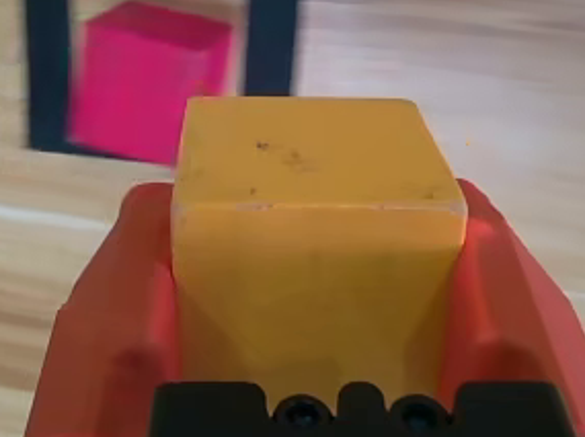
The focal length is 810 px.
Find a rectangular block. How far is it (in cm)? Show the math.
Pixel: (317, 206)
Edge pixels: (173, 250), (458, 250)
Size in pixels = 458 - 173 = 285 px
Real size ≈ 4.2 cm
Depth = focal length * real size / size in pixels = 810 * 4.2 / 285 = 11.9 cm
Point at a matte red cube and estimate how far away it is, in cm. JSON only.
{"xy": [152, 58], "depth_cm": 24.2}
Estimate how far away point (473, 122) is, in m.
0.274
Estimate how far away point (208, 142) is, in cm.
12.9
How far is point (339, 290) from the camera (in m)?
0.122
